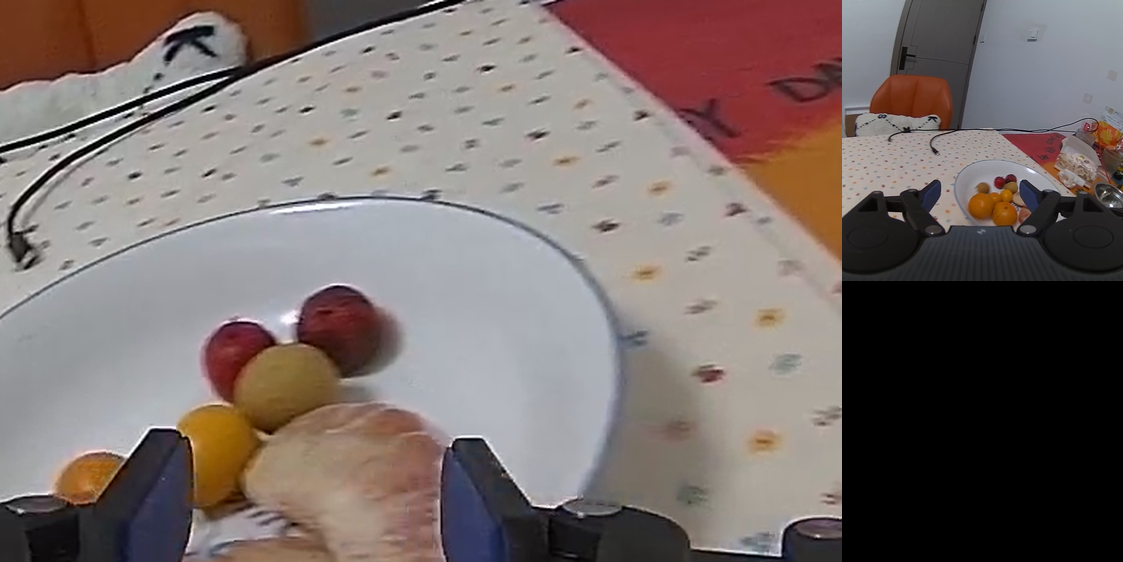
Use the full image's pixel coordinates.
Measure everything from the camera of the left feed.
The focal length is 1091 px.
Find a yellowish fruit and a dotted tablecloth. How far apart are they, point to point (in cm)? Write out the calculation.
Yellowish fruit: at (284, 384), depth ≈ 28.3 cm
Dotted tablecloth: at (717, 286), depth ≈ 30.2 cm
Gap in the image plane ≈ 12.8 cm
Depth gap = 30.2 − 28.3 = 1.9 cm
Straight-line distance = √(gap in the image plane² + depth gap²) = √(12.8² + 1.9²) = 12.9 cm
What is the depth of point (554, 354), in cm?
25.8
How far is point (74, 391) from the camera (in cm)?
32.5
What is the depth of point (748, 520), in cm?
22.6
